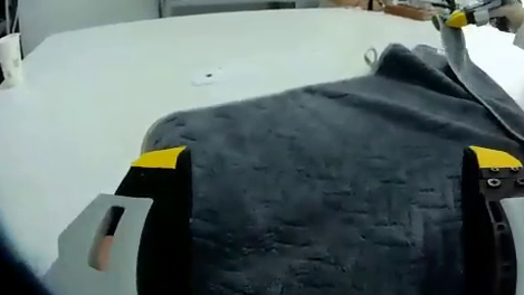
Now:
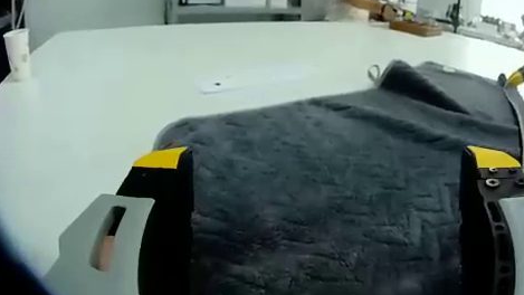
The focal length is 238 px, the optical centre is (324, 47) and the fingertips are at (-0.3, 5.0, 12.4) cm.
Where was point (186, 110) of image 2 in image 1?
[178, 104]
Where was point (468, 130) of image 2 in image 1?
[471, 116]
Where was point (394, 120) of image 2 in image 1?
[394, 107]
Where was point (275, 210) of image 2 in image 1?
[267, 209]
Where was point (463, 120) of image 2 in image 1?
[465, 106]
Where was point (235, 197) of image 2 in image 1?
[225, 196]
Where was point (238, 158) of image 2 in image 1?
[230, 153]
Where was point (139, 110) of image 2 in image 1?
[130, 106]
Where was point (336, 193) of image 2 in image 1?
[333, 189]
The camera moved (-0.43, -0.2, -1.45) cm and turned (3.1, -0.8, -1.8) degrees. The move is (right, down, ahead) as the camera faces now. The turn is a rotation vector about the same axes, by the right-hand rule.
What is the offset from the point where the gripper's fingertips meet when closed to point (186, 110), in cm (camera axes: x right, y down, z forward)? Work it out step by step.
In image 1: (178, 104)
Lens distortion: too large to triangulate
Depth by eye ≈ 25.2 cm
Right of the camera ≈ -17.1 cm
Down from the camera ≈ 7.8 cm
Offset = (right, down, depth) - fingertips = (-17.1, 7.8, 25.2) - (-0.3, 5.0, 12.4) = (-16.8, 2.8, 12.8) cm
Between the fingers? no
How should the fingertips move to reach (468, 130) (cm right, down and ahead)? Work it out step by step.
In image 1: (471, 116)
Lens distortion: too large to triangulate
Depth by eye ≈ 25.7 cm
Right of the camera ≈ 19.0 cm
Down from the camera ≈ 10.8 cm
Offset = (right, down, depth) - fingertips = (19.0, 10.8, 25.7) - (-0.3, 5.0, 12.4) = (19.3, 5.8, 13.3) cm
Between the fingers? no
